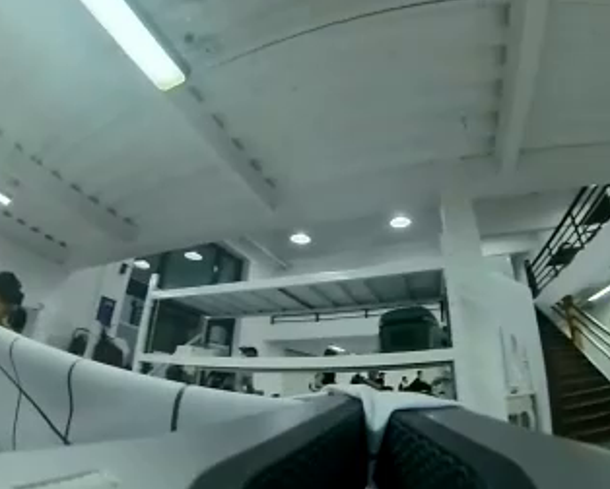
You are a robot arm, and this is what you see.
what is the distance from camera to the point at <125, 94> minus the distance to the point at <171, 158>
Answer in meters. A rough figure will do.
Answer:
-0.5 metres
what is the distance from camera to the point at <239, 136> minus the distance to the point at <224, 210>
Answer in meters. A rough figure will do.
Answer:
-0.8 metres
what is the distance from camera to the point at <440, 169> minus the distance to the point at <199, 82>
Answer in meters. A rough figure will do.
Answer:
0.4 metres
